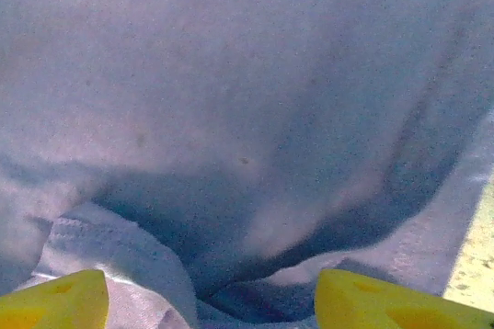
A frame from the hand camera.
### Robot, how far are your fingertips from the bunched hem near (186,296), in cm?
3.4

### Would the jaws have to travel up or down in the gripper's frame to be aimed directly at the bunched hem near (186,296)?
down

